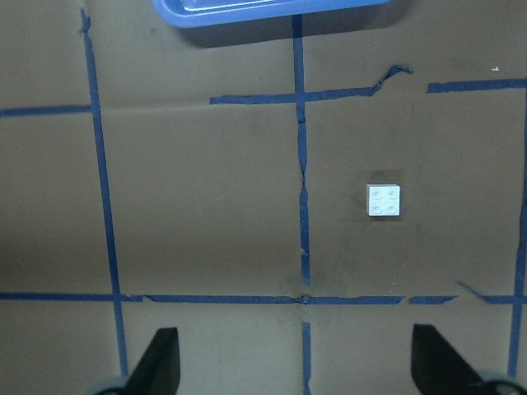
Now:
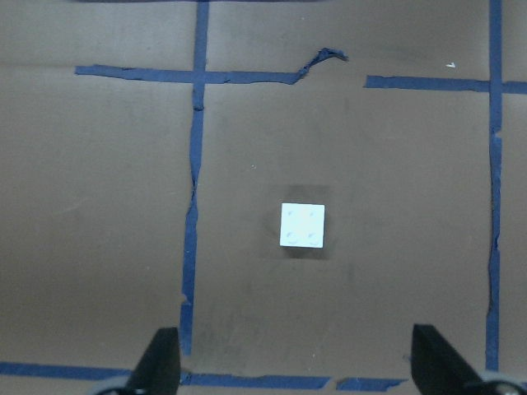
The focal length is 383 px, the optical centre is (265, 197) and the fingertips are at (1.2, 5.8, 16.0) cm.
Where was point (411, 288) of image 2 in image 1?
[462, 236]
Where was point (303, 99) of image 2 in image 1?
[379, 106]
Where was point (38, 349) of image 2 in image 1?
[210, 287]
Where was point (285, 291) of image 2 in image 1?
[372, 243]
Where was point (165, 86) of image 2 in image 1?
[276, 107]
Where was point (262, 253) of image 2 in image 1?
[354, 219]
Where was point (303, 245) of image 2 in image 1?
[386, 214]
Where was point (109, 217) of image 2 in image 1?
[246, 202]
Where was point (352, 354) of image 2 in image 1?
[419, 281]
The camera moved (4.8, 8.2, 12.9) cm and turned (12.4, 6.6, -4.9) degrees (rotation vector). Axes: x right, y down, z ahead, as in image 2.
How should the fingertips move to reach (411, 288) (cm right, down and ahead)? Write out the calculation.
Match in image 1: (462, 236)
Lens distortion: small
Without the rotation = (462, 236) rotated by (-12.4, -6.6, 4.9) degrees = (410, 334)
Shift in y = 334 - 288 = 46 px
Pixels from centre = 334 - 197 = 137 px
Depth = (focal length * move down - pixels from centre * move ahead) / shift = (383 * 8.2 - 137 * 12.9) / 46 = (3140.6 - 1767.3) / 46 = 1373.3 / 46 = 29.9 cm
Right of the camera = (x - centre x) * depth / focal length = (411 - 265) * 29.9 / 383 = 11.4 cm
Down from the camera = (y - centre y) * depth / focal length = (288 - 197) * 29.9 / 383 = 7.1 cm
From the fingertips = (right, down, depth) - fingertips = (11.4, 7.1, 29.9) - (1.2, 5.8, 16.0) = (10.2, 1.3, 13.9) cm
Would the fingertips close on that exact spot? no
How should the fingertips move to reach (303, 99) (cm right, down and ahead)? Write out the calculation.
Match in image 1: (379, 106)
Lens distortion: small
Without the rotation = (379, 106) rotated by (-12.4, -6.6, 4.9) degrees = (334, 199)
Shift in y = 199 - 99 = 100 px
Pixels from centre = 199 - 197 = 2 px
Depth = (focal length * move down - pixels from centre * move ahead) / shift = (383 * 8.2 - 2 * 12.9) / 100 = (3140.6 - 25.8) / 100 = 3114.8 / 100 = 31.1 cm
Right of the camera = (x - centre x) * depth / focal length = (303 - 265) * 31.1 / 383 = 3.1 cm
Down from the camera = (y - centre y) * depth / focal length = (99 - 197) * 31.1 / 383 = -8.0 cm
From the fingertips = (right, down, depth) - fingertips = (3.1, -8.0, 31.1) - (1.2, 5.8, 16.0) = (1.9, -13.8, 15.1) cm
Would the fingertips close on that exact spot? no
